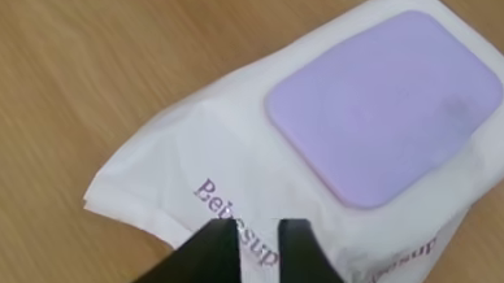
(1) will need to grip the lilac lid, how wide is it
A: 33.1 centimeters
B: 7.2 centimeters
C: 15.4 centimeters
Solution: B
